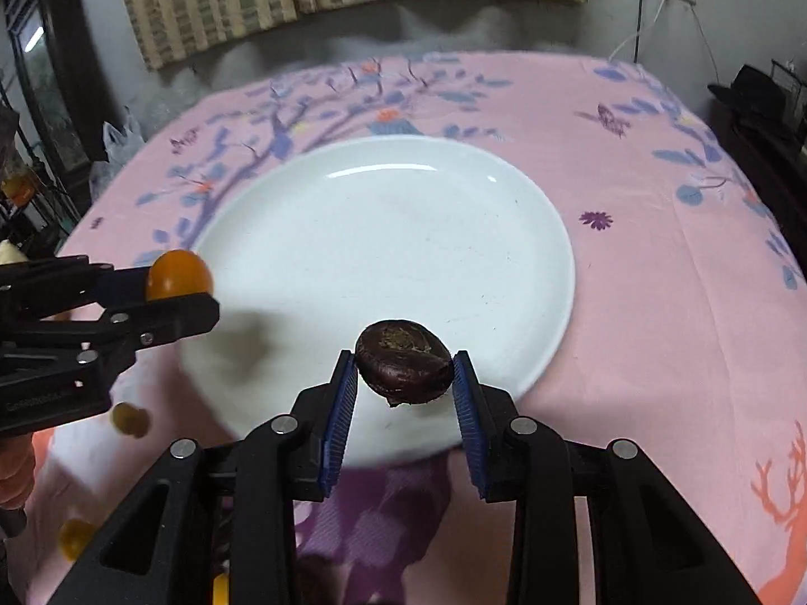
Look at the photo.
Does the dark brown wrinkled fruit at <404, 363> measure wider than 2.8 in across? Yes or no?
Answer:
no
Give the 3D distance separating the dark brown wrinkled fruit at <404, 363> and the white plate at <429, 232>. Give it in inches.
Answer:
Approximately 5.8 in.
